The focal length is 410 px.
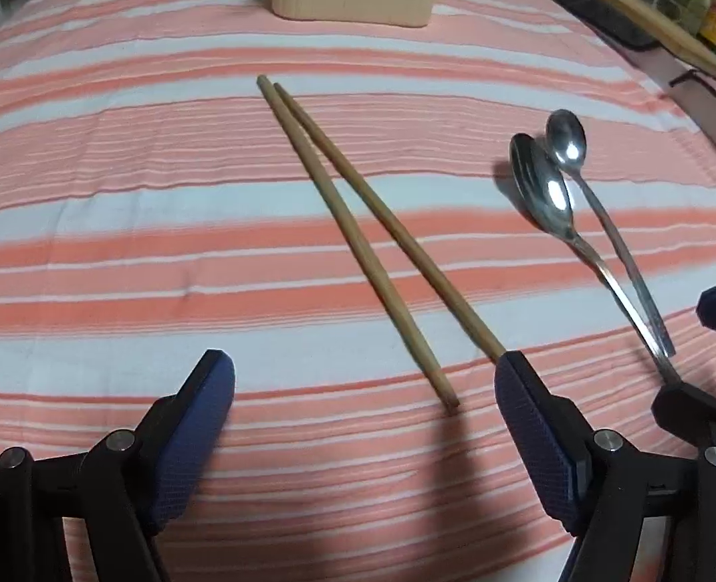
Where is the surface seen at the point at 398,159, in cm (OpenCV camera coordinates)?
(2.2, -7.2, 21.8)

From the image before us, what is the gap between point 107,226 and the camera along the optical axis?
0.168 metres

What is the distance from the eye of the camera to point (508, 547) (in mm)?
117

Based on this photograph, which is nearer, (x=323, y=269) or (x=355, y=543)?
(x=355, y=543)

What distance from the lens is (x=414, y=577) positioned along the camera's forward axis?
0.362 ft

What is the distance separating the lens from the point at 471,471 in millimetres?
133

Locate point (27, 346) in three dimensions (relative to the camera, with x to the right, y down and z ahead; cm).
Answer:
(-13.6, 2.7, 13.0)

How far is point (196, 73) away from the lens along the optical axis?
245mm

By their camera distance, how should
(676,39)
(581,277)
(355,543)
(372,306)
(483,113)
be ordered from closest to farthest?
(355,543) < (372,306) < (581,277) < (483,113) < (676,39)

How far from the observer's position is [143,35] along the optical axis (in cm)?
27.6

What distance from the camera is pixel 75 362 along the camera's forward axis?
0.132 meters

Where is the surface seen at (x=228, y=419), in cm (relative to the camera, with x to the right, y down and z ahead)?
(-4.5, 4.5, 13.4)

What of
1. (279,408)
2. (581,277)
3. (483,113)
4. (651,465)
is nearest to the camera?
(651,465)

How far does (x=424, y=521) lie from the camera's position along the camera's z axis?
12.2 centimetres

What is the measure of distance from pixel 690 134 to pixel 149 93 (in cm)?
50.7

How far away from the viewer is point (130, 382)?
0.438ft

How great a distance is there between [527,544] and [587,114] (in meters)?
0.327

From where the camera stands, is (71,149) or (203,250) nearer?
(203,250)

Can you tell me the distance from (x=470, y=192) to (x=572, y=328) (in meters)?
0.090

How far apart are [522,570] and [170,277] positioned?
17.6cm

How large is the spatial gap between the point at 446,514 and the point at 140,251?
0.161 metres

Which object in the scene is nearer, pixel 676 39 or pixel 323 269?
pixel 323 269

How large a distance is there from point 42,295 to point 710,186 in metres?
0.494
